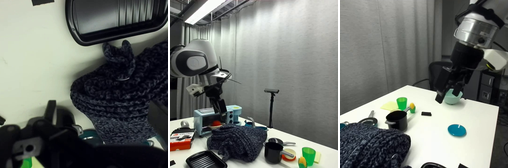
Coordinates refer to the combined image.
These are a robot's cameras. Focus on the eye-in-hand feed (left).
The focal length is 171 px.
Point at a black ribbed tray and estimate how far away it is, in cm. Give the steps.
Location: (100, 18)
Edges: (66, 23), (166, 23)
Size in pixels = 166 − 66 = 100 px
Real size ≈ 24.6 cm
Distance = focal length × real size ÷ size in pixels = 171 × 24.6 ÷ 100 = 42.1 cm
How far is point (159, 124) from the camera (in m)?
0.14
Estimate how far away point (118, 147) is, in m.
0.10
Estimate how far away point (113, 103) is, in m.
0.41
